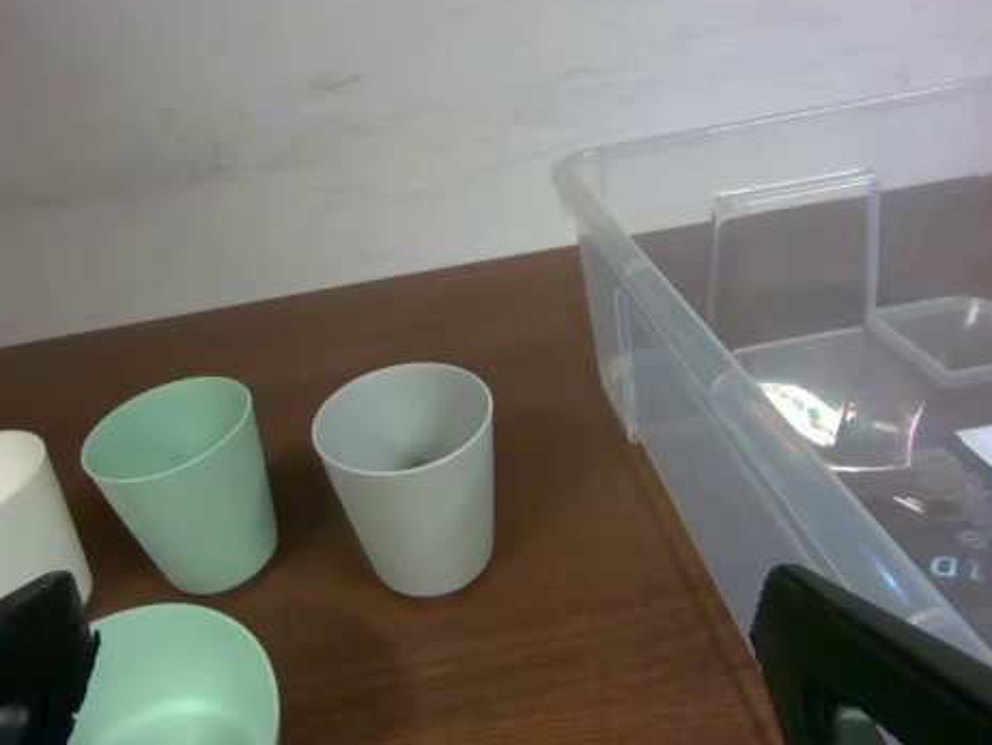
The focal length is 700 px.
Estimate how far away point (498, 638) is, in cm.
28.9
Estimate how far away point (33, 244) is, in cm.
60.1
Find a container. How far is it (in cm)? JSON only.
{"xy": [851, 252], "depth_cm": 40.7}
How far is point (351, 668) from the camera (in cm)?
28.9
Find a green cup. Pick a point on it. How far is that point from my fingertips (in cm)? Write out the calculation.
Where the fingertips would meet: pixel (423, 606), depth: about 9.5 cm
Green cup: pixel (216, 519), depth: about 30.8 cm
Ahead = object depth - fingertip depth = 30.8 - 9.5 = 21.3 cm
Right of the fingertips: about -9.4 cm
Down from the fingertips: about 3.7 cm
Distance = sqrt(ahead^2 + right^2 + down^2) = sqrt(21.3^2 + (-9.4)^2 + 3.7^2) = 23.6 cm
